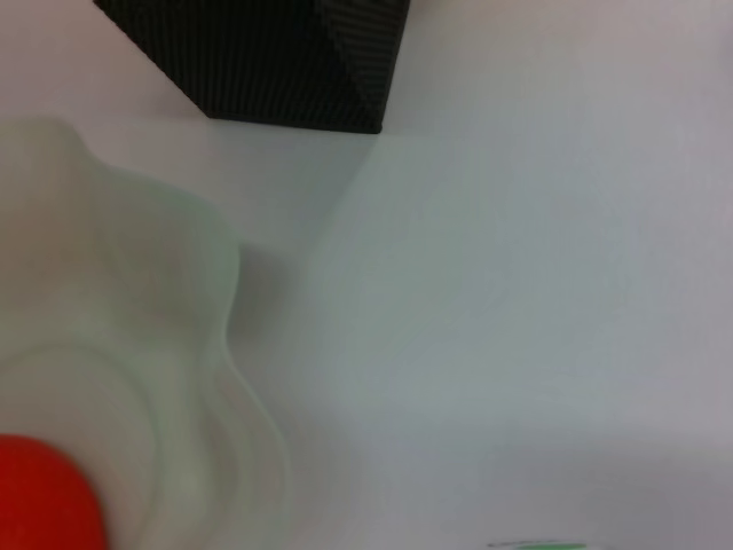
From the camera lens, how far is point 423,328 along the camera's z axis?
8.92 inches

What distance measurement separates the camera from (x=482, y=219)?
0.755 ft

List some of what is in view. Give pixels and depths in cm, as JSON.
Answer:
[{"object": "orange", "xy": [40, 499], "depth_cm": 21.5}]

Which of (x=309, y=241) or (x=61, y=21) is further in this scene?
(x=61, y=21)

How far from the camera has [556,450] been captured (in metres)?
0.206

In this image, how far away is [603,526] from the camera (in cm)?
19.8

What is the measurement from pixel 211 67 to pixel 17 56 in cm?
13.5

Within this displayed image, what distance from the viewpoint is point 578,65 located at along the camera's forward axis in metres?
0.234

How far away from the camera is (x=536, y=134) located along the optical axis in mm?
232

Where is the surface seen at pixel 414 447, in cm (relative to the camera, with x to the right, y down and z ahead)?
(1.7, 5.3, 21.8)

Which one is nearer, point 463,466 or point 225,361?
point 225,361

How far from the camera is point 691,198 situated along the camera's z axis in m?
0.213

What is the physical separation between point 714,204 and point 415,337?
9.9cm

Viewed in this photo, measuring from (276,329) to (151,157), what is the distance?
3.53 inches

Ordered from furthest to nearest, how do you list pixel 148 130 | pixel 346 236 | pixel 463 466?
1. pixel 148 130
2. pixel 346 236
3. pixel 463 466

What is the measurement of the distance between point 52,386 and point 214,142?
108 millimetres

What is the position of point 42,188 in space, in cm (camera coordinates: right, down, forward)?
(-10.6, -3.0, 23.6)

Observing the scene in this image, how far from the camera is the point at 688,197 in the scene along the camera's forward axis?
214 millimetres
